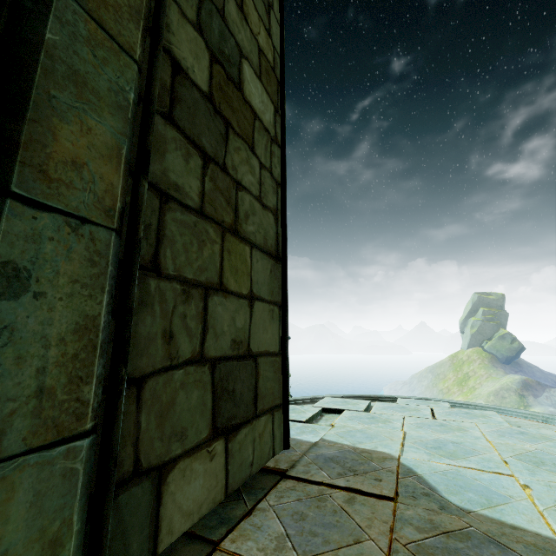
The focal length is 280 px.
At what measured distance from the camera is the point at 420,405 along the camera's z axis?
204 inches

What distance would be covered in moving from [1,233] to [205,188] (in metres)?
1.26

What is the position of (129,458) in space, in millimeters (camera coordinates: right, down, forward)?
(-692, 837, 1291)

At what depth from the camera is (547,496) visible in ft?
6.77

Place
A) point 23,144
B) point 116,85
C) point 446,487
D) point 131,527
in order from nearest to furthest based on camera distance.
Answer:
1. point 23,144
2. point 131,527
3. point 116,85
4. point 446,487

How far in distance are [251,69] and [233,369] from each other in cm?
299

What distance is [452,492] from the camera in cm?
213

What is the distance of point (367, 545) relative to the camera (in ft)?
5.13

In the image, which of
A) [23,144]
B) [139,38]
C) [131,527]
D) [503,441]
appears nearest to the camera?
[23,144]

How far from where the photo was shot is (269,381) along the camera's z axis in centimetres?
261

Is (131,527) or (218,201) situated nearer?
(131,527)

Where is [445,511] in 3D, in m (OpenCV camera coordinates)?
(1.14, 1.58, 1.89)

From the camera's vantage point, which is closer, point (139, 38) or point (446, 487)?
point (139, 38)

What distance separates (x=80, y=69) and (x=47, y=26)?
0.15 m

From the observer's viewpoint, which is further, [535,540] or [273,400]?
[273,400]

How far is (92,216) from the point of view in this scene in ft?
3.95

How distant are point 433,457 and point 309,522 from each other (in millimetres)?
1696

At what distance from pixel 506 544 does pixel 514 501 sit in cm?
66

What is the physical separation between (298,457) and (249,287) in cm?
182

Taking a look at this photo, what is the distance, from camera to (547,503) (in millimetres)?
1976

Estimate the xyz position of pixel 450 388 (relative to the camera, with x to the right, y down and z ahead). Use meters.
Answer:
(36.11, 23.20, 58.22)

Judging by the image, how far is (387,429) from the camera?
3.60 m

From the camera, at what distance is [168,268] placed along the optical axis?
163cm
